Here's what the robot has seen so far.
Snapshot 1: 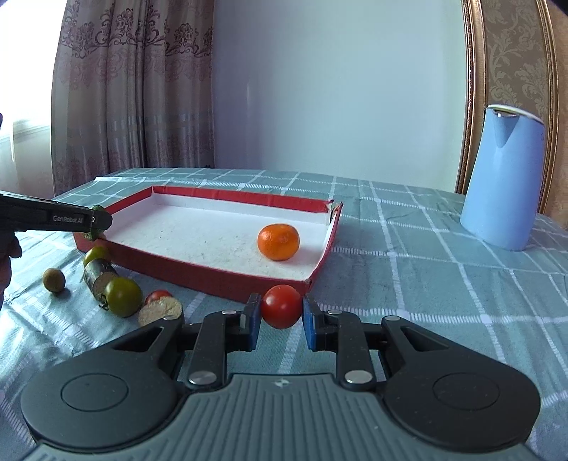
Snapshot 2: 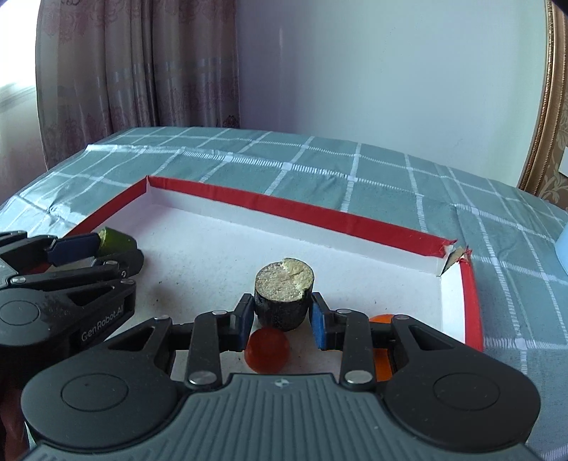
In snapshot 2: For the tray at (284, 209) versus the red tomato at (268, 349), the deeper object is the tray.
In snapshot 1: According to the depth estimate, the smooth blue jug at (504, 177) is 30.1 centimeters from the camera.
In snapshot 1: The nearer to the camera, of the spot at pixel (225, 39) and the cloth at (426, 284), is the cloth at (426, 284).
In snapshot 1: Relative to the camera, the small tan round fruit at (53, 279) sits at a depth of 20.1 centimeters.
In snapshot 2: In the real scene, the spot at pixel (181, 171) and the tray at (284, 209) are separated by 20.1 centimeters, point to point.
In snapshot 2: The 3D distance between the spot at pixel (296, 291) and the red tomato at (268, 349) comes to 3.6 centimeters.
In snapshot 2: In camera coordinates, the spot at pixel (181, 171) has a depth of 35.0 centimeters.
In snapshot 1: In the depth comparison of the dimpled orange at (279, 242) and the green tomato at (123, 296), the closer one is the green tomato.
